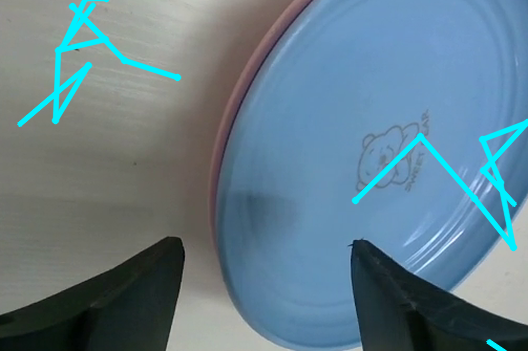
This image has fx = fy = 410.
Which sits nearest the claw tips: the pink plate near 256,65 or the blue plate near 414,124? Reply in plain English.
That would be the pink plate.
